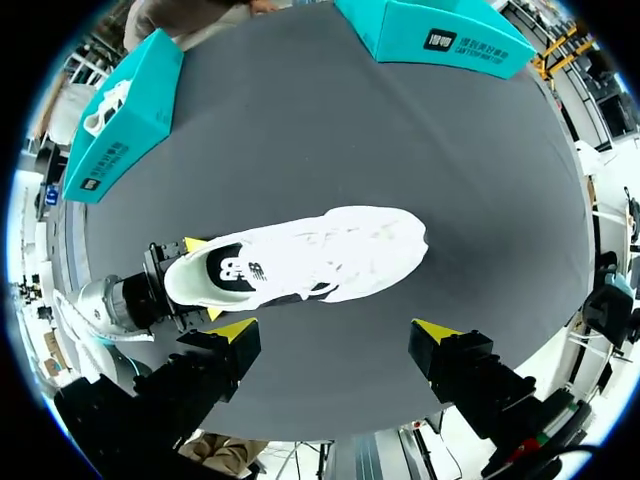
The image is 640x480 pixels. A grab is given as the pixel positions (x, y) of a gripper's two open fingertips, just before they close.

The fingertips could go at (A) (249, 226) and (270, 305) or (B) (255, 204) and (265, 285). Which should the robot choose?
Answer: A

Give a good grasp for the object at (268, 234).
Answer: [[293, 216], [310, 298]]

